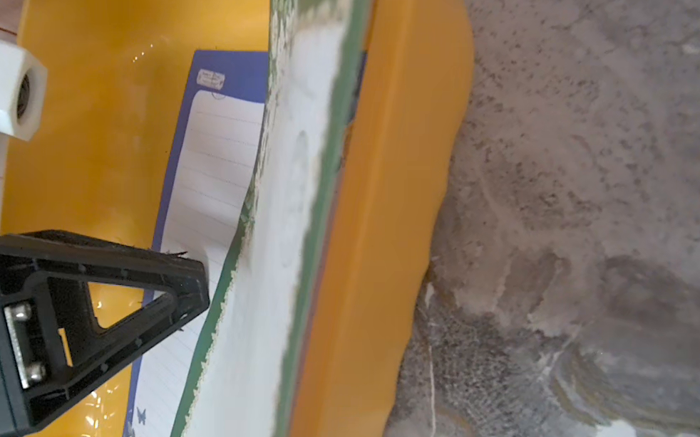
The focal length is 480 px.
true distance pixel column 622, row 319 to pixel column 197, row 174:
18.8 centimetres.
camera-to-pixel column 187, row 298 distance:
19.2 centimetres.
pixel column 461, row 301 observed depth:
16.2 centimetres.
pixel column 572, row 324 observed depth:
14.4 centimetres.
pixel column 461, row 301 to pixel column 648, row 82 straight line:
7.2 centimetres.
pixel column 622, row 319 depth value:
13.7 centimetres.
pixel column 197, row 174 camera depth:
24.2 centimetres.
camera-to-pixel column 197, row 199 distance:
24.0 centimetres.
